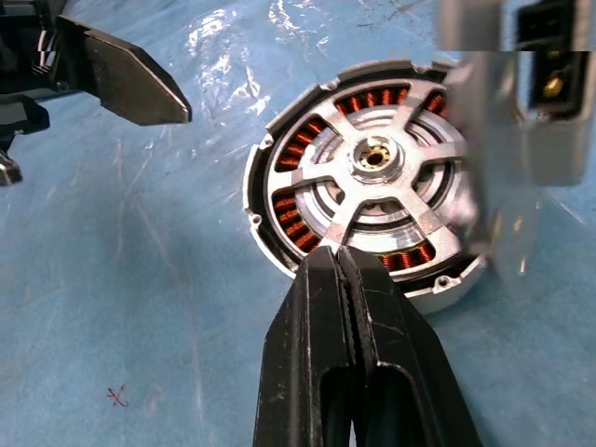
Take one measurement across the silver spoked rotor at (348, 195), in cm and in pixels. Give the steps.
Real size: about 7.4 cm
Edge pixels: (246, 212), (467, 176)
Apparent size = sqrt((467 - 246)^2 + (212 - 176)^2) = 224 px
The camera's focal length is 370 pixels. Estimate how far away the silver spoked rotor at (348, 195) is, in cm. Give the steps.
Distance = focal length * real size / apparent size = 370 * 7.4 / 224 = 12.2 cm
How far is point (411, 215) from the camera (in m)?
0.108
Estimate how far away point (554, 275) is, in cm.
12.0
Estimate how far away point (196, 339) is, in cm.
15.0
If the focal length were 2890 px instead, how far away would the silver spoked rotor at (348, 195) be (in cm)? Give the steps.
Distance = focal length * real size / apparent size = 2890 * 7.4 / 224 = 95.5 cm
